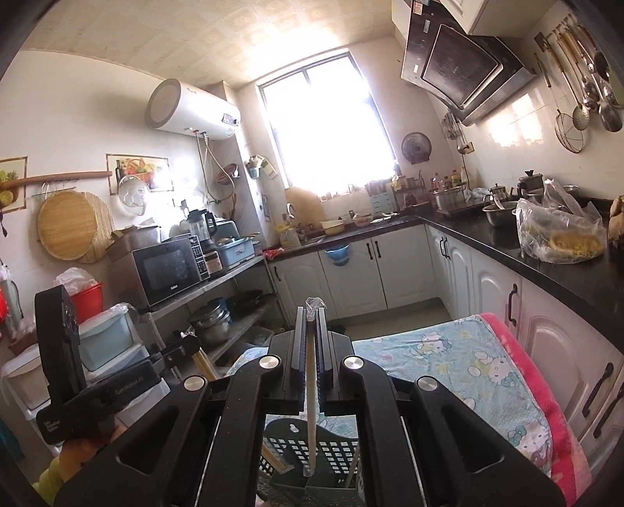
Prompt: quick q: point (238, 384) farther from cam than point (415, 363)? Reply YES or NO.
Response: NO

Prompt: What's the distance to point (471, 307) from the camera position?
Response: 2.9 ft

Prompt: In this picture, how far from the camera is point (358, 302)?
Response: 5.9 ft

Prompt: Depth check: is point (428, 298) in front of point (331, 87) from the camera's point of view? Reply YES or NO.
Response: YES

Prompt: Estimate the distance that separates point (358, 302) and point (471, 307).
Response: 3.3 ft

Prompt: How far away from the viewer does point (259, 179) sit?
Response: 7.6 ft

